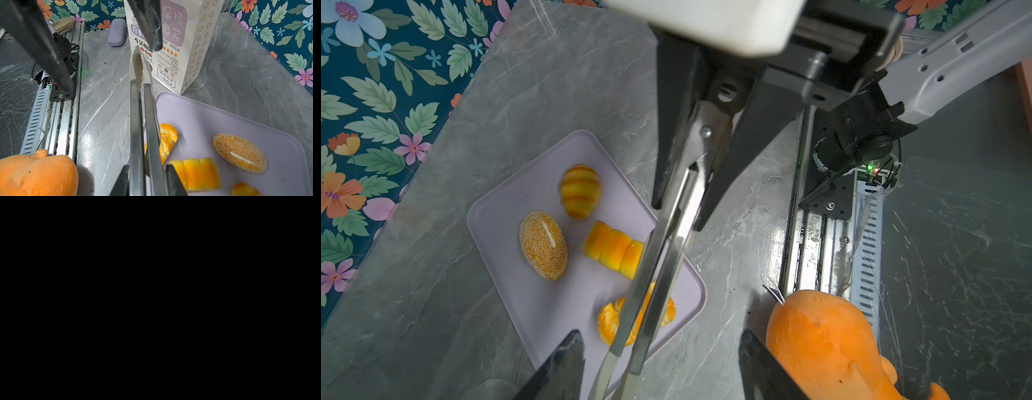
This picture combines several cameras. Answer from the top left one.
Tell me the distance from the viewpoint to the bun @ (x=239, y=153). Answer in centimetres.
approx. 33.4 cm
What is the depth value of the twisted roll @ (x=168, y=136) in centimetres?
approx. 35.4 cm
Estimate depth: the paper bag @ (x=184, y=29). Answer in centimetres.
approx. 29.7 cm
Check which of the tray @ (x=222, y=115) and the point at (x=166, y=150) is farther from the camera.
the tray @ (x=222, y=115)
How much extra depth does the point at (x=285, y=86) have over the point at (x=35, y=54) in centimetres?
approx. 43.3 cm
Find the distance between the point at (x=312, y=95) and the camera. Answer in centimetres.
approx. 49.5 cm
